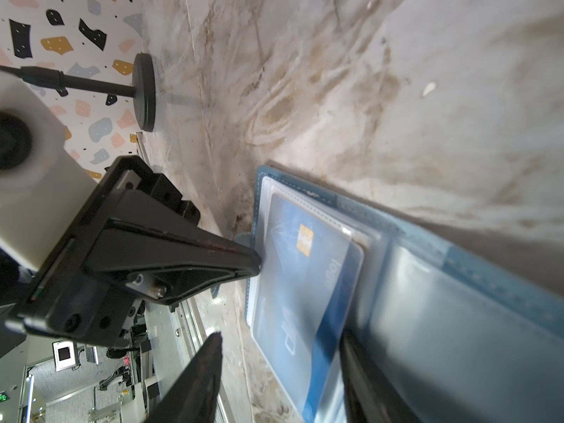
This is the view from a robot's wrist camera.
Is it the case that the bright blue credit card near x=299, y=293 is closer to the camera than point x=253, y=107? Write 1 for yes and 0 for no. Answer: 1
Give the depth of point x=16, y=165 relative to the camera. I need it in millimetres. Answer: Depth: 82 mm.
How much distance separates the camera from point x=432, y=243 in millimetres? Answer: Estimated at 68 mm.
